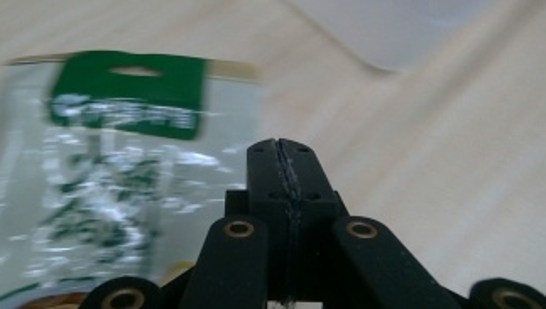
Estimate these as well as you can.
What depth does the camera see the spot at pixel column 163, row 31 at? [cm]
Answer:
around 20.0 cm
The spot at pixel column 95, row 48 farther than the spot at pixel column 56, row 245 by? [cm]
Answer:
around 4.7 cm
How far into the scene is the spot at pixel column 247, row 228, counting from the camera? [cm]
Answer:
around 7.5 cm
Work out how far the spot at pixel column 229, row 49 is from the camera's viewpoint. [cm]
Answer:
around 20.0 cm
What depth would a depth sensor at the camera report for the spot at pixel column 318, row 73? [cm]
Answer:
around 20.1 cm
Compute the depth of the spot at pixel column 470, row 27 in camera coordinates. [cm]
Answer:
around 22.7 cm
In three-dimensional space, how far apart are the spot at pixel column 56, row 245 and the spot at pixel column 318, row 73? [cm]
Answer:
around 15.2 cm
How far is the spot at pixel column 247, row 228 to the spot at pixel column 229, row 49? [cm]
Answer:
around 14.7 cm
